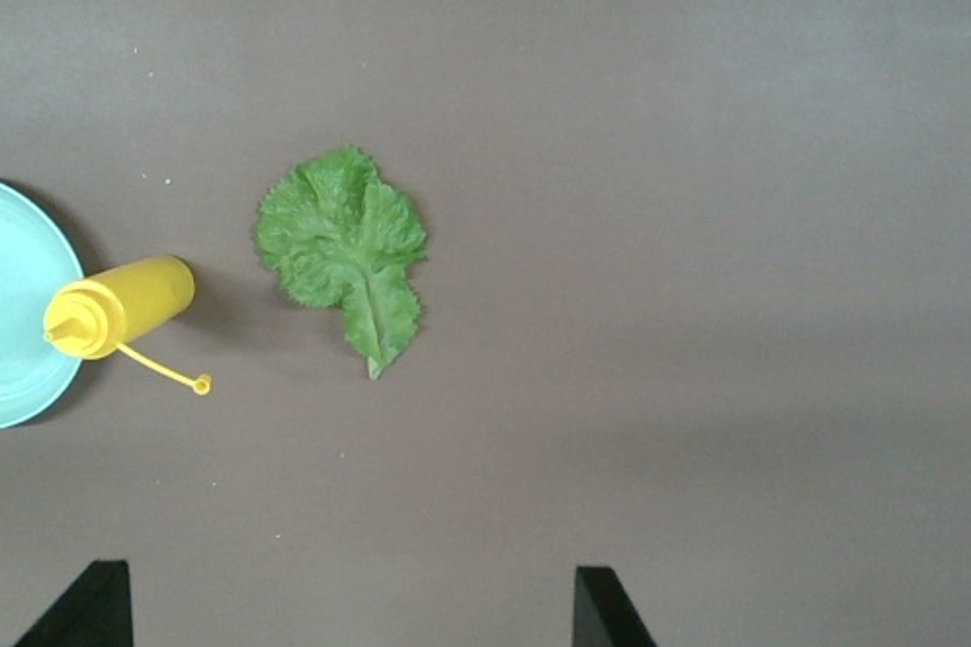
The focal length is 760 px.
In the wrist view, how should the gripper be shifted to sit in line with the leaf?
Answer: The offset is 3.1 centimeters left and 5.5 centimeters up.
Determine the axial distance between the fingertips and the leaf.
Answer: Something like 40.3 centimeters.
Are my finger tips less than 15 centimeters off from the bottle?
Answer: nope
